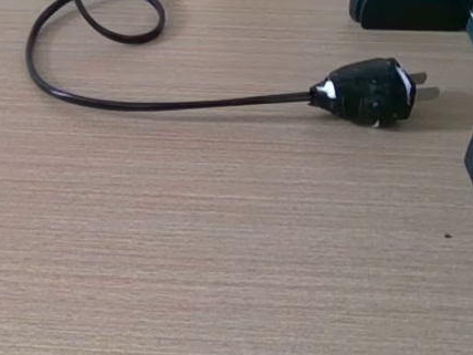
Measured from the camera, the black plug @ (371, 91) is 300mm away.
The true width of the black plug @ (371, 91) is 28mm.
